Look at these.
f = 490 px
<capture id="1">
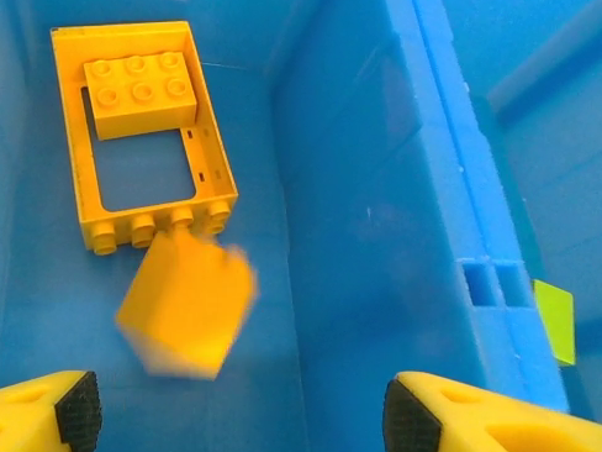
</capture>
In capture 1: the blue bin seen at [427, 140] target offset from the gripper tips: 0.053 m right / 0.031 m up / 0.066 m forward.
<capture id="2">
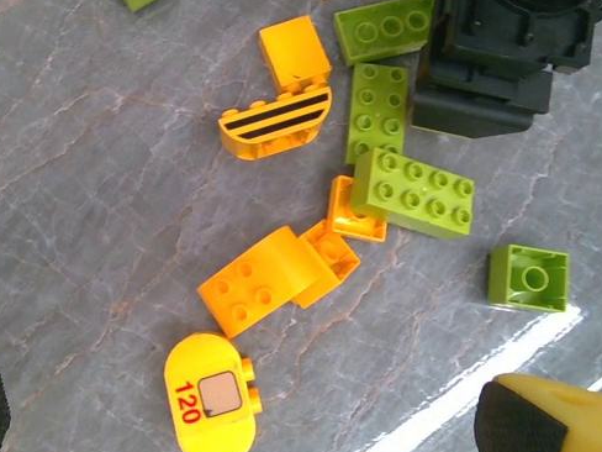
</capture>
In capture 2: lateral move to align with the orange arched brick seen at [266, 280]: 0.012 m right.
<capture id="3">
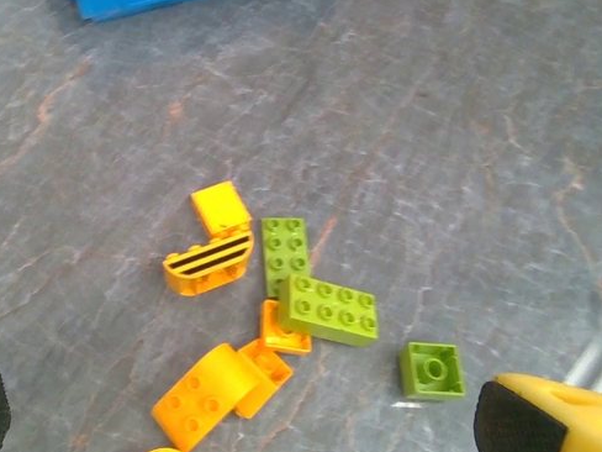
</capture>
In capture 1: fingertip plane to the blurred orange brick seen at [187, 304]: 0.070 m.
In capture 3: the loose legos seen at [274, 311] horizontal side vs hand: Right.
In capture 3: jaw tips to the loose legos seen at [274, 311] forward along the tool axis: 0.196 m.
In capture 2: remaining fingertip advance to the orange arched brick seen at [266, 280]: 0.133 m.
